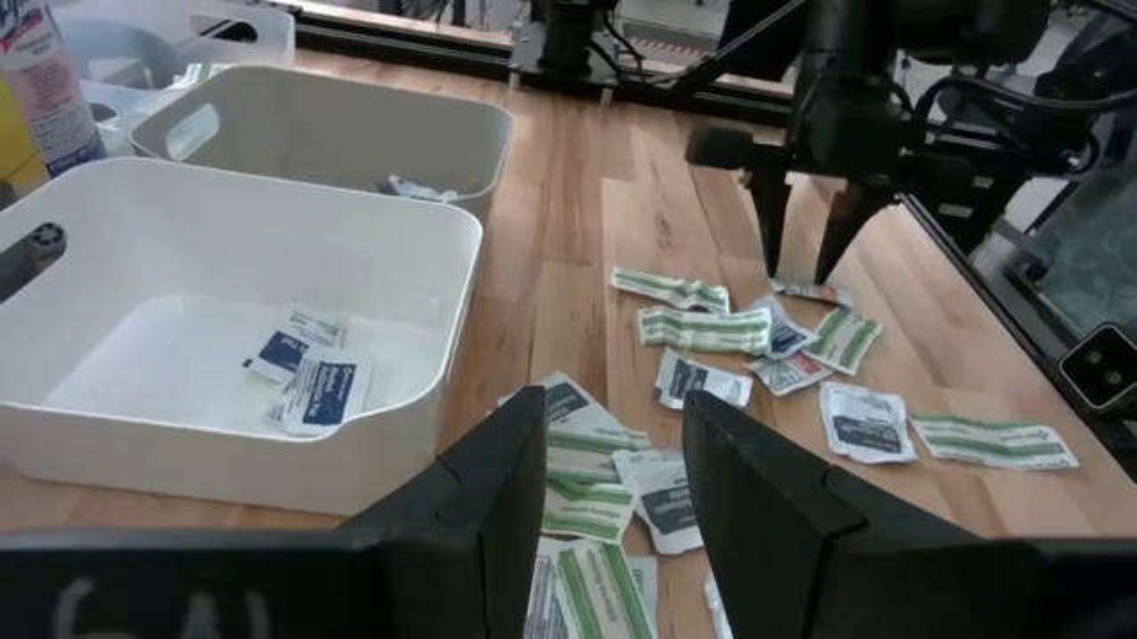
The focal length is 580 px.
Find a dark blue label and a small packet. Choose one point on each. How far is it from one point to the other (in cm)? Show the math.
Dark blue label: pixel (338, 373), depth ≈ 28.9 cm
Small packet: pixel (684, 375), depth ≈ 33.9 cm
Offset in the image plane ≈ 18.4 cm
Depth offset = 33.9 - 28.9 = 5.0 cm
Straight-line distance = √(offset in the image plane² + depth offset²) = √(18.4² + 5.0²) = 19.1 cm
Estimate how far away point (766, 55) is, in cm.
64.7
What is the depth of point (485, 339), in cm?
33.9
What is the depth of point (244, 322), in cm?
31.1
